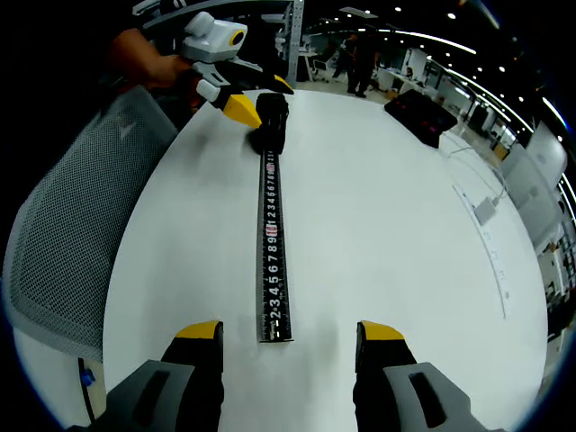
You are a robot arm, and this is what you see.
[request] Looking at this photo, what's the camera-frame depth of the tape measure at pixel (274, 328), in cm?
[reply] 13.4
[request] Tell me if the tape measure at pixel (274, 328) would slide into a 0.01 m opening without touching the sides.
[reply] No
